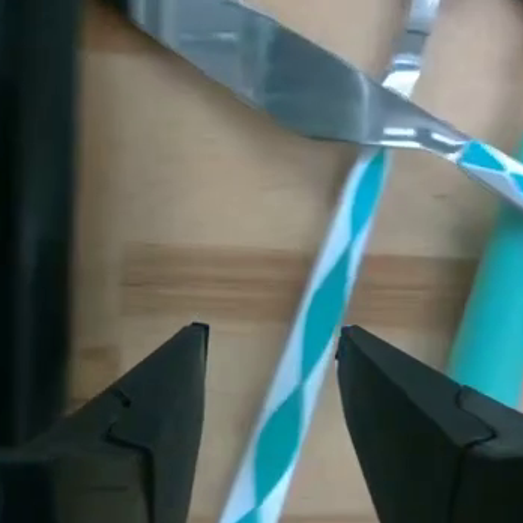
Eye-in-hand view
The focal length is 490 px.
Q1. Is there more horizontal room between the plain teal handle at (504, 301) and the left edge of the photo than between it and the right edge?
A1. yes

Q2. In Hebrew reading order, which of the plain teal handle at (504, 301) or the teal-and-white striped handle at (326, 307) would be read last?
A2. the teal-and-white striped handle

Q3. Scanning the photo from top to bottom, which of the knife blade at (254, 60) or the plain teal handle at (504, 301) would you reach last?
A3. the plain teal handle

